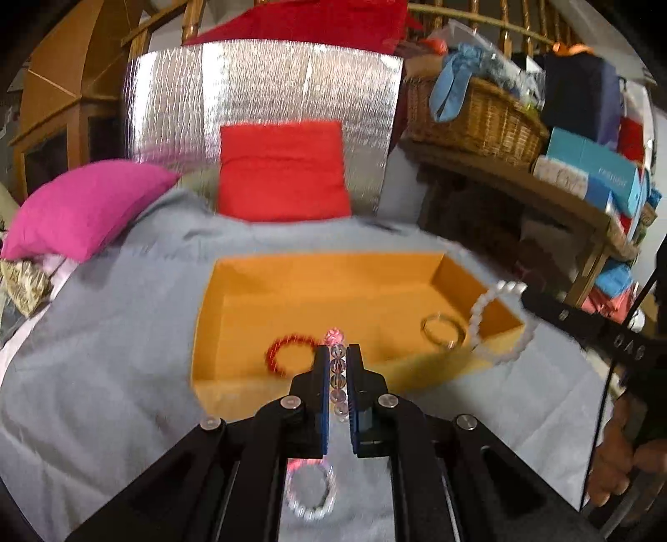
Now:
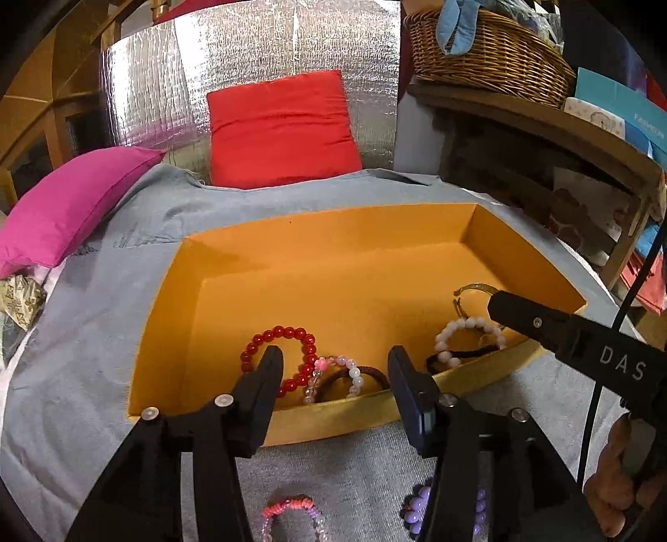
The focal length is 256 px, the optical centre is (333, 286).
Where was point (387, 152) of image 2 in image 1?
[373, 199]
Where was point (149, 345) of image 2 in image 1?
[200, 338]
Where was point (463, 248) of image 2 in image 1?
[431, 288]
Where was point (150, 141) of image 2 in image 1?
[162, 161]
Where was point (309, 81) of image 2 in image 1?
[313, 129]
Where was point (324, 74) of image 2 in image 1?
[327, 124]
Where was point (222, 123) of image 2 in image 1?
[232, 157]
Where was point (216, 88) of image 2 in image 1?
[229, 122]
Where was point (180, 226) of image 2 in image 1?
[198, 248]
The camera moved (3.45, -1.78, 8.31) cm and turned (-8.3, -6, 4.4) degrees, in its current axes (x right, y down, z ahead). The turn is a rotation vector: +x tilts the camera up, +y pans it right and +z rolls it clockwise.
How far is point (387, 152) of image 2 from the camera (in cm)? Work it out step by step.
Same point in image 1: (373, 199)
Lens distortion: too large to triangulate
Estimated depth ≈ 82.3 cm
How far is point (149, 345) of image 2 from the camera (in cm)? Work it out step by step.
Same point in image 1: (200, 338)
Lens distortion: too large to triangulate
Estimated depth ≈ 14.5 cm
